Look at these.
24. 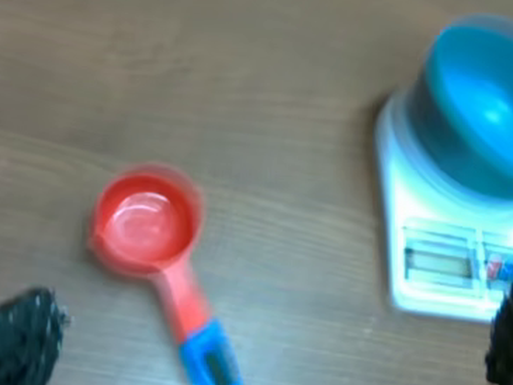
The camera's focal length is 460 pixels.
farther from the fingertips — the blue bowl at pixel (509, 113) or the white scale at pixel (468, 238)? the blue bowl
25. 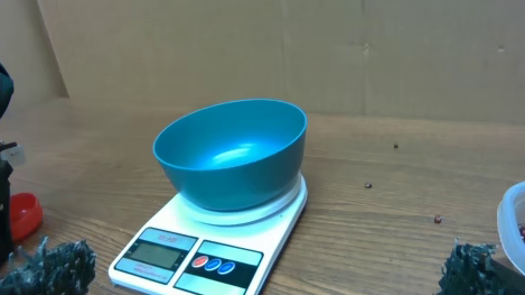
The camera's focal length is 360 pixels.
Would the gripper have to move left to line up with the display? yes
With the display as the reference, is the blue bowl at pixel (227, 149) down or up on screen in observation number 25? up
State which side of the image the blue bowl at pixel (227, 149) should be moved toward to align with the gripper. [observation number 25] right
